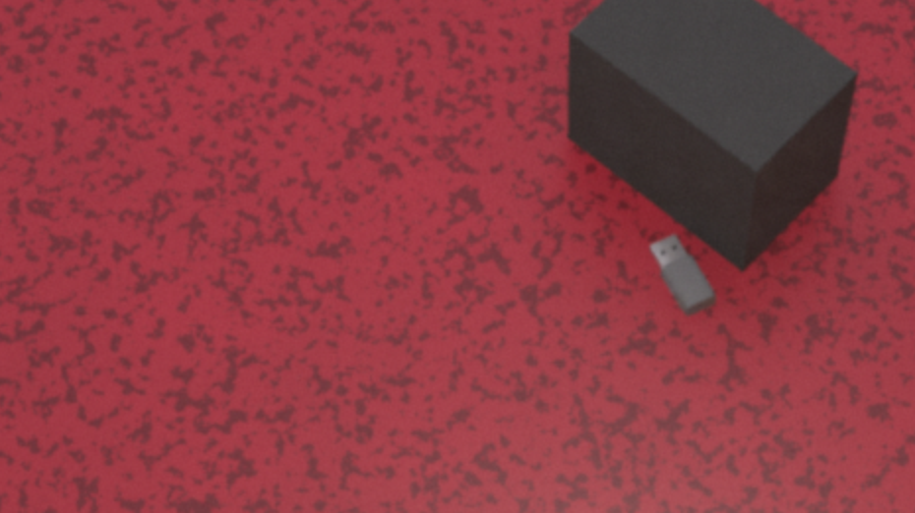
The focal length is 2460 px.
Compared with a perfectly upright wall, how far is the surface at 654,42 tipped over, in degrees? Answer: 90°
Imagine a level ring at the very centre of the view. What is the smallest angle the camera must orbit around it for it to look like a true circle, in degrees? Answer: 29°
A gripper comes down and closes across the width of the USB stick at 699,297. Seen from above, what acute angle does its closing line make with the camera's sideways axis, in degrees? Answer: 23°
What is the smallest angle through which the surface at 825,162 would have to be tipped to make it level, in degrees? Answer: 90°
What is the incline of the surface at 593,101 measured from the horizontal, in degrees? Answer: 90°
